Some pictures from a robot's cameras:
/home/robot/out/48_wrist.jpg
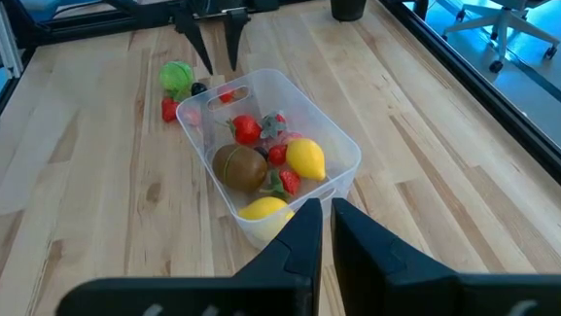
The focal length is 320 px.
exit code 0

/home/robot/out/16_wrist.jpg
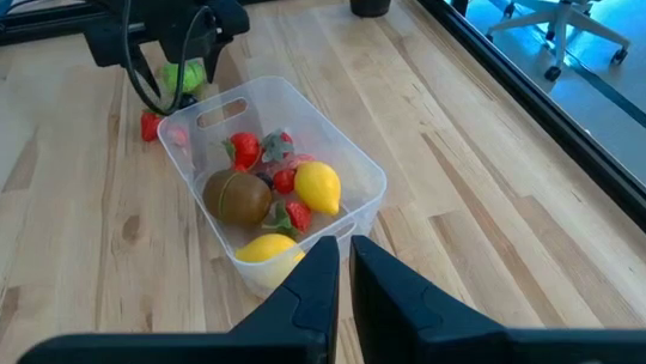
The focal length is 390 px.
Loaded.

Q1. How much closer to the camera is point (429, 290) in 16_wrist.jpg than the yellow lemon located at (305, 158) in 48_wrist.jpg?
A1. 25.5 centimetres

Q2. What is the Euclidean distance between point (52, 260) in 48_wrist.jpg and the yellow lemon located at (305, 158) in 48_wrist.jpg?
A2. Around 29.8 centimetres

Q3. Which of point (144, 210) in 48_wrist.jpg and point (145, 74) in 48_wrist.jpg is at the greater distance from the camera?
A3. Point (145, 74) in 48_wrist.jpg

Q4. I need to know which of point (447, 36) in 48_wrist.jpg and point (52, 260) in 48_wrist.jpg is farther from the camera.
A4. Point (447, 36) in 48_wrist.jpg

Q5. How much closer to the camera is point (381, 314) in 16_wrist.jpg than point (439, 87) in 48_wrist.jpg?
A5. 41.0 centimetres

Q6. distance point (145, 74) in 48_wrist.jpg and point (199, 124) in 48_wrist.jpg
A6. Around 23.1 centimetres

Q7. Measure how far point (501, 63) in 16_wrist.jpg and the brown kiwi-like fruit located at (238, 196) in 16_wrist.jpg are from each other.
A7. Around 40.2 centimetres

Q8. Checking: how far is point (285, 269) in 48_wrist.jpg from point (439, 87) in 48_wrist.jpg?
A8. Around 51.1 centimetres

